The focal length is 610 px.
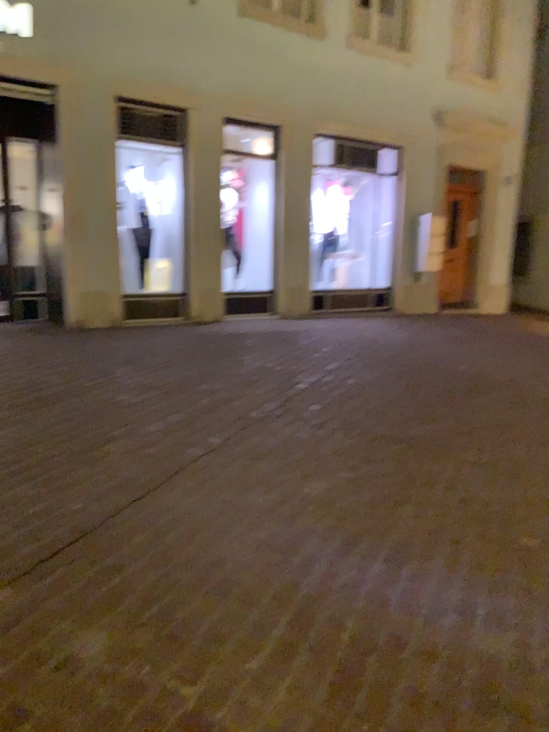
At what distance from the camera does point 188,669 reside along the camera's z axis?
1875 millimetres

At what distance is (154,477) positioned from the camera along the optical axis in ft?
10.3

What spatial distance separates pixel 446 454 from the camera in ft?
13.0

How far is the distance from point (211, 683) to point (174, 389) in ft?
9.54

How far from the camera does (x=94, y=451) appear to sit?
3.36 meters

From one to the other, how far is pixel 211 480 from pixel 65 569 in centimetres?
101

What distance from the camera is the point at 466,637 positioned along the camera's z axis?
2217 mm

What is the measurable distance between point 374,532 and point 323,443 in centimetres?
108

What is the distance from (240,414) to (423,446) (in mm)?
1255

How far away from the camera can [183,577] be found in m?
2.36

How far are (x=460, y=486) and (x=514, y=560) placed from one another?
0.76 m

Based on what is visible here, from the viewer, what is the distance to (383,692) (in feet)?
6.23

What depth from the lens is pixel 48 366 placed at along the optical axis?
187 inches

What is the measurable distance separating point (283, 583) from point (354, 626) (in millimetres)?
339

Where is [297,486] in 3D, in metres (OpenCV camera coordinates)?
(0.13, 0.68, 3.25)

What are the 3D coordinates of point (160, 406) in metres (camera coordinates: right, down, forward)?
(-0.78, 0.33, 4.20)

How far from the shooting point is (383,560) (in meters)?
2.66

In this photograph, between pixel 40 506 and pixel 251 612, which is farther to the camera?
pixel 40 506

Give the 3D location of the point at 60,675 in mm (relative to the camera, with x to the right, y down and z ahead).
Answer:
(-626, 930, 1791)
